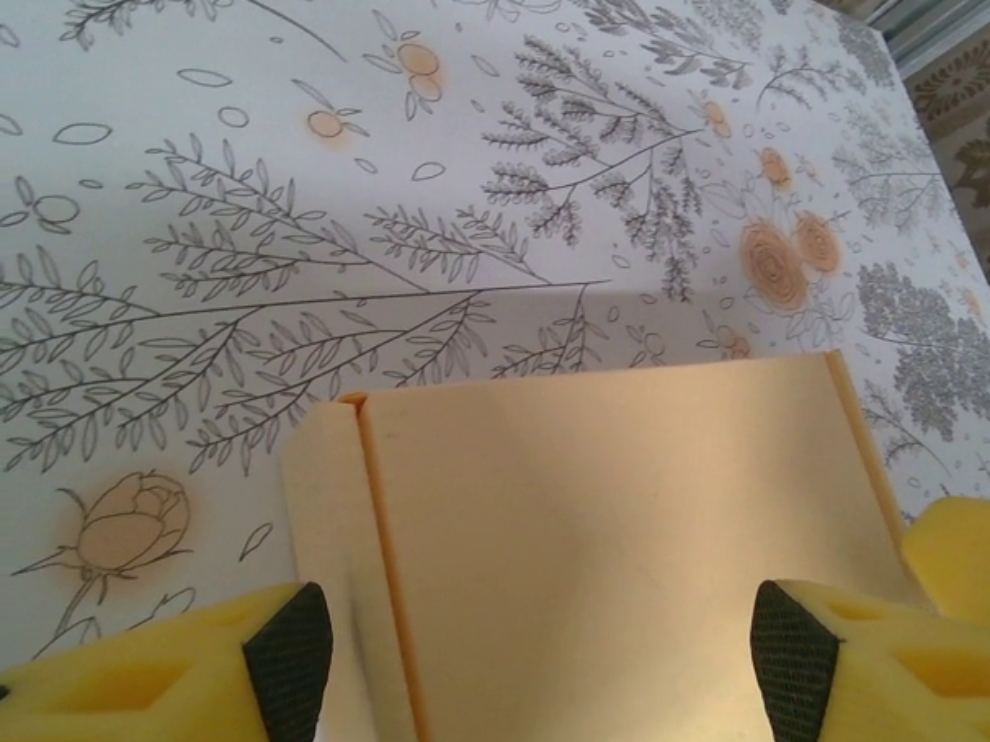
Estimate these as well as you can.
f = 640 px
| the paper box at (605,527) left-right relation to gripper | right |
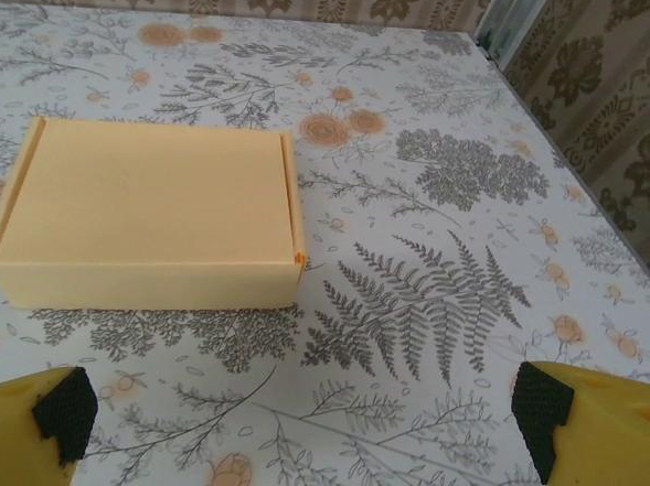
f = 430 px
| the orange box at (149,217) left-right relation to gripper | left |
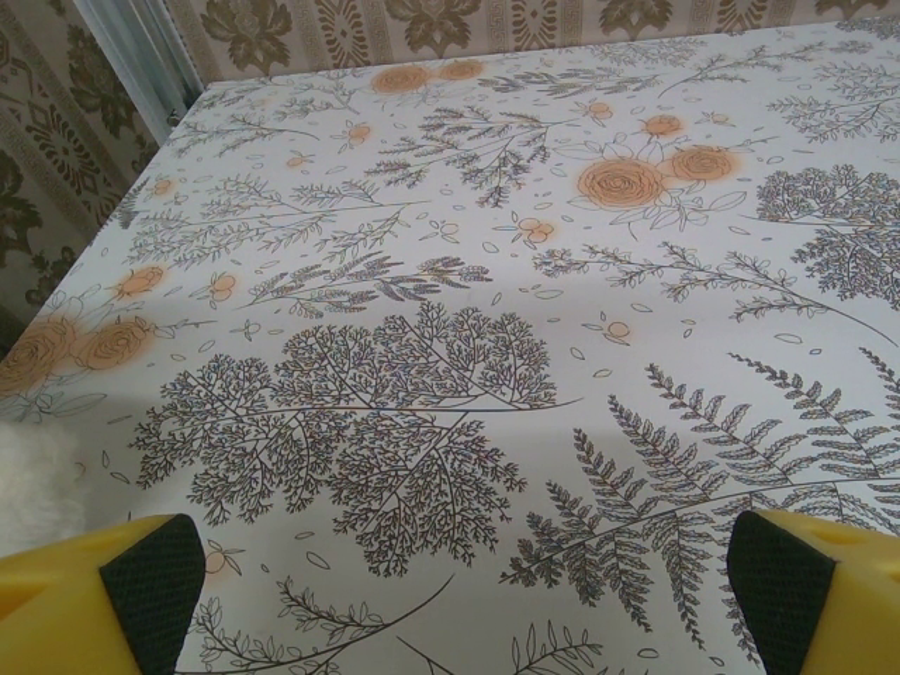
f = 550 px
| the white plush toy at (26,485) left-right relation to gripper | left |
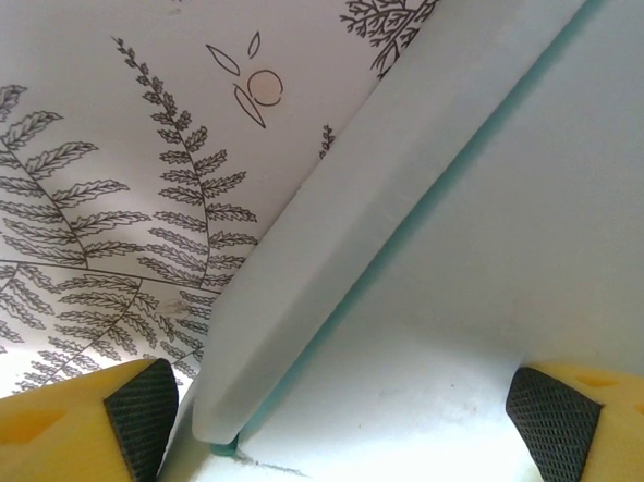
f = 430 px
| the box at (523,231) left-right relation to gripper | right |
